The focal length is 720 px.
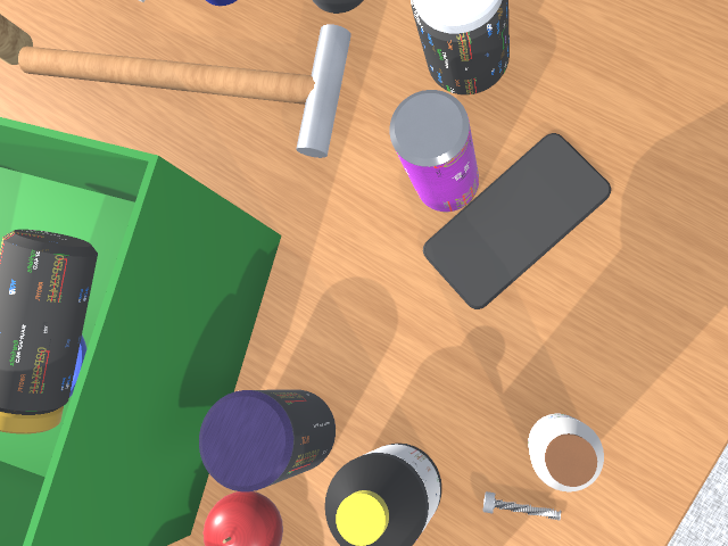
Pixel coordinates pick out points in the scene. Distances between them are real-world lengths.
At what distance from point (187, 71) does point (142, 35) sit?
8.2cm

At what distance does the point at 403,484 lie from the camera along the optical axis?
1.513 ft

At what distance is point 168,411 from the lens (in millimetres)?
506

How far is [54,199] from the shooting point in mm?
673

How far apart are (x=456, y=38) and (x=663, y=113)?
0.190 m

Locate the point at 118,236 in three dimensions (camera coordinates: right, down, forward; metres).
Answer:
(-0.219, -0.033, 0.654)

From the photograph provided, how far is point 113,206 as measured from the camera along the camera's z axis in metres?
0.659

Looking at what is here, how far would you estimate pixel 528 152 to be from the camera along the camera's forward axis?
1.914ft

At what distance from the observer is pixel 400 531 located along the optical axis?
45.2cm

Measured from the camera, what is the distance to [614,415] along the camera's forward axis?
54.6 cm

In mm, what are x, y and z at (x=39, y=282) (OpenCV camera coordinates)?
(-235, 7, 531)

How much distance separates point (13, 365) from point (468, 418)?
1.129 ft

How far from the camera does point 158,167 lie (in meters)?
0.416

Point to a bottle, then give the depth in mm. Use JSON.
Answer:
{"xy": [383, 497], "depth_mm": 447}

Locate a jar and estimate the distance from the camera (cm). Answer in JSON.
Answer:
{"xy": [34, 329], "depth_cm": 53.6}

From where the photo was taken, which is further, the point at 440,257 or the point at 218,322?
the point at 440,257

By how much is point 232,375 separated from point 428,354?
0.162 metres
